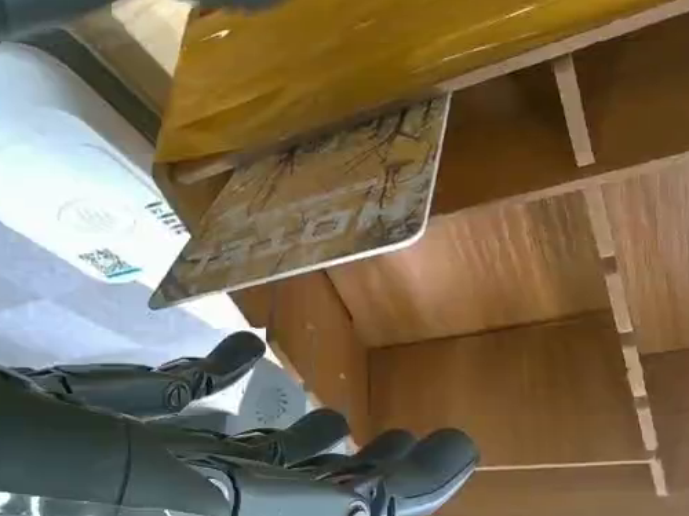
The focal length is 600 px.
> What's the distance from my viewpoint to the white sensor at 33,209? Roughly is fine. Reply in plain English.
0.23m.
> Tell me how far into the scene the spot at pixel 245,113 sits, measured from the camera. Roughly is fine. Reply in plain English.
Close to 0.15m.
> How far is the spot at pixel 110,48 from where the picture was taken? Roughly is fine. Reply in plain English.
0.20m from the camera.
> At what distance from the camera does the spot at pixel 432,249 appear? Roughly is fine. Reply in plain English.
The spot at pixel 432,249 sits about 0.20m away.
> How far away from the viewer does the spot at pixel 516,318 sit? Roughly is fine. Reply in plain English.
0.22m from the camera.
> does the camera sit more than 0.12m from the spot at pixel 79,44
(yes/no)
yes
